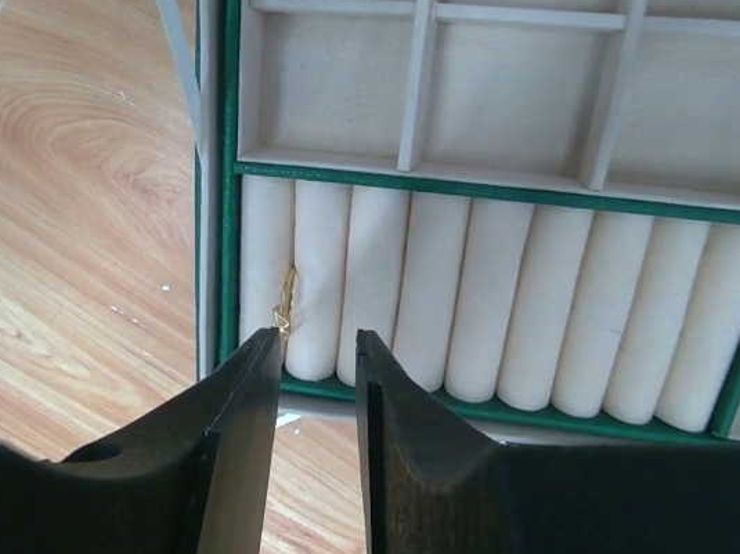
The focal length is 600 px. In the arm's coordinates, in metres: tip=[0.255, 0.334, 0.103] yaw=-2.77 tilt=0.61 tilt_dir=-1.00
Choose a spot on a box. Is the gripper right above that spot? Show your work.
Box: at (606, 80)
Going straight down, the gripper lands at: (332, 307)
Error right in the image ≈ 0.070 m
Error up in the image ≈ 0.064 m
Image right, in the arm's axes = (cos(yaw), sin(yaw)) = (cos(-2.77), sin(-2.77)) = (-0.932, -0.363)
Image up, in the arm's axes = (-sin(yaw), cos(yaw)) = (0.363, -0.932)
Move = error right × image right + error up × image up = 0.070 × (-0.932, -0.363) + 0.064 × (0.363, -0.932) = (-0.042, -0.085) m
New position = tip + move = (0.255, 0.334) + (-0.042, -0.085) = (0.213, 0.249) m
Distance to move = √((-0.042)² + (-0.085)²) = 0.095 m
Lined up (within 0.02 m)? 0.095 ≥ 0.02, so no
